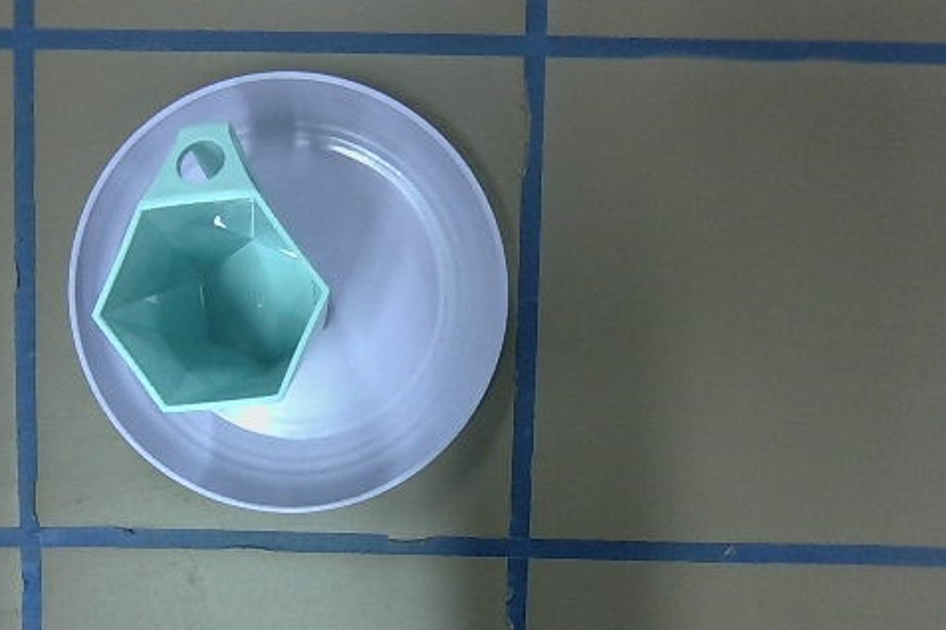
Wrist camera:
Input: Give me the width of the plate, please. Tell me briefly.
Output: Probably around 20.5 centimeters.
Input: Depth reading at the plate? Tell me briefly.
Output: About 44.2 centimeters from the camera.
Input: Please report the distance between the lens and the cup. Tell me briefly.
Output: Somewhere near 44.2 centimeters.
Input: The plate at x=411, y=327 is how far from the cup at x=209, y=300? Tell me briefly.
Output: About 9.8 centimeters, straight-line.
